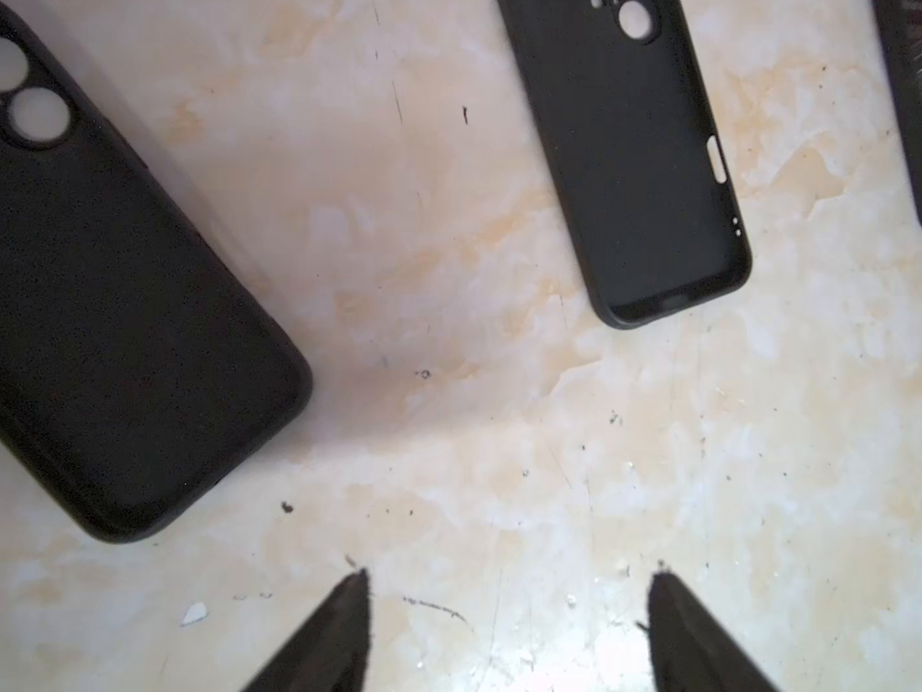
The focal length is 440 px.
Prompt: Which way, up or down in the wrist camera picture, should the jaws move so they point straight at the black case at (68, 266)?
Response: Move the hand up.

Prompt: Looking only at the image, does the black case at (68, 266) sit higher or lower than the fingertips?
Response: In the image, the black case at (68, 266) appears higher than the fingertips.

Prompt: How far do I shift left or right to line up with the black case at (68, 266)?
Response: 0.134 m to the left.

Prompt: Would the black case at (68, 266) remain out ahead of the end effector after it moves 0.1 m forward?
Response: no

